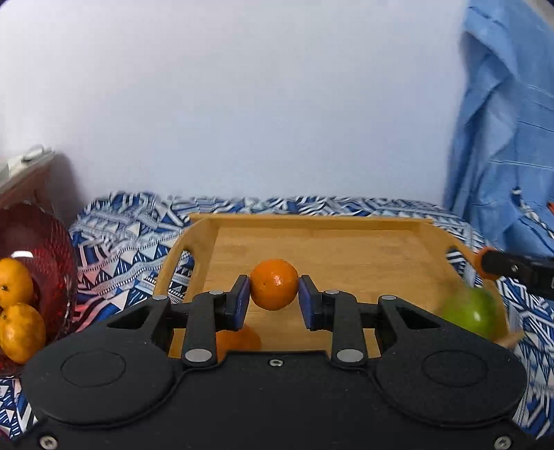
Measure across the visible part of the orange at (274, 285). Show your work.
Physical size ≈ 3.2 cm
Opposite edges: (274, 259), (274, 310)
Apparent size = 310 − 259 = 51 px
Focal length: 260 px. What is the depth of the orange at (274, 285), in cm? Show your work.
Depth = focal length × physical size / apparent size = 260 × 3.2 / 51 = 16.3 cm
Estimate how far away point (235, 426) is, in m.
0.04
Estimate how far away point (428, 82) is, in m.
0.44
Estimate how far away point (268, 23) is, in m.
0.36
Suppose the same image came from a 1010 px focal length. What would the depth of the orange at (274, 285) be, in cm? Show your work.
Depth = focal length × physical size / apparent size = 1010 × 3.2 / 51 = 63.4 cm
